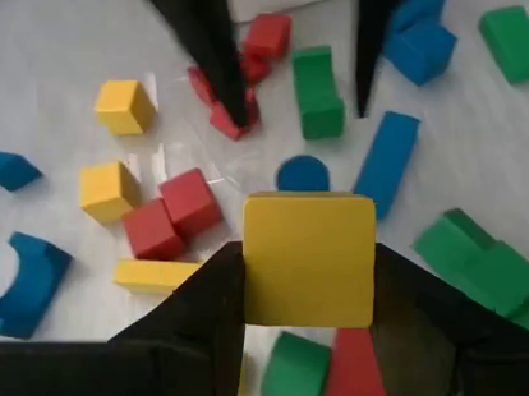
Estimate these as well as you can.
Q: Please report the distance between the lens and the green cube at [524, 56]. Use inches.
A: 11.4
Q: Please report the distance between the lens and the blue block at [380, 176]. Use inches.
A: 10.4
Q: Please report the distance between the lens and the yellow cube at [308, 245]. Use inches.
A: 3.8
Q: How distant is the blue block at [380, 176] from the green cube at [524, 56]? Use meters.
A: 0.142
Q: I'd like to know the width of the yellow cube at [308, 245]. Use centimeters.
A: 2.9
